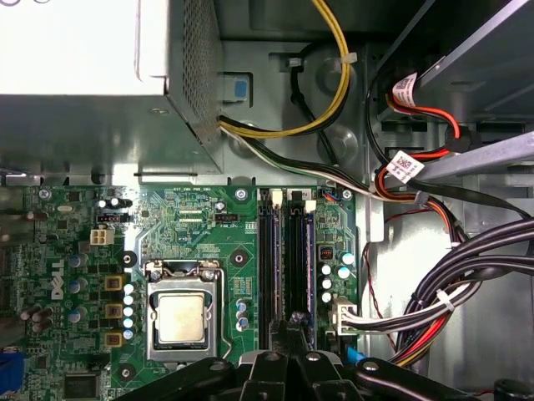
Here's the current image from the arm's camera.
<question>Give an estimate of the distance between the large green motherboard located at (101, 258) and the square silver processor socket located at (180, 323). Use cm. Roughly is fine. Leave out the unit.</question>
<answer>7</answer>
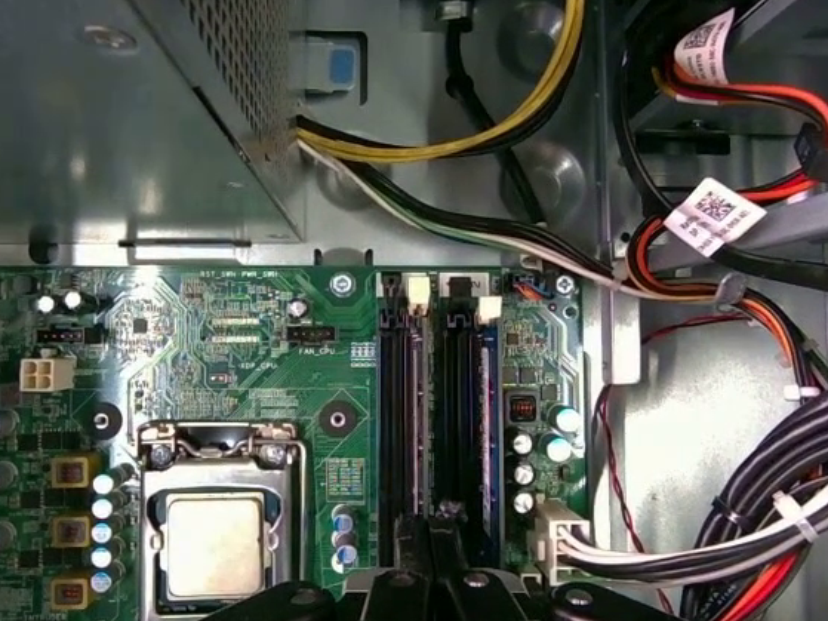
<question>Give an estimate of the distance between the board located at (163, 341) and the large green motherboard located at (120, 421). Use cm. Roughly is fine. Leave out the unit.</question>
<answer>3</answer>
